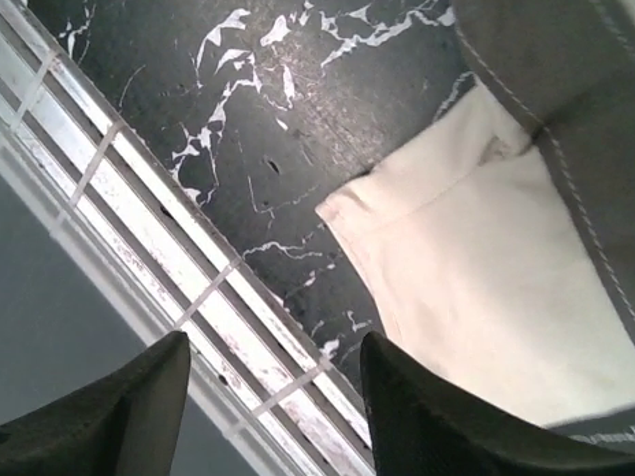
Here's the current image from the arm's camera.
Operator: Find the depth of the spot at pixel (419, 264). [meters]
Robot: 0.209 m.
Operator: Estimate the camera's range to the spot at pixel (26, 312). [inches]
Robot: 13.6 in.
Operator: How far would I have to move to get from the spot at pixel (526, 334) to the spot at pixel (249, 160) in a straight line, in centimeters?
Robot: 13.4 cm.
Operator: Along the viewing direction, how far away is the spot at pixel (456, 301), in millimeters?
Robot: 208 mm.
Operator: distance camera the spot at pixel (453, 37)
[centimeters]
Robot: 19.2 cm.
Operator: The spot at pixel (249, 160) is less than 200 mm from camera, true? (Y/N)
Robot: N.
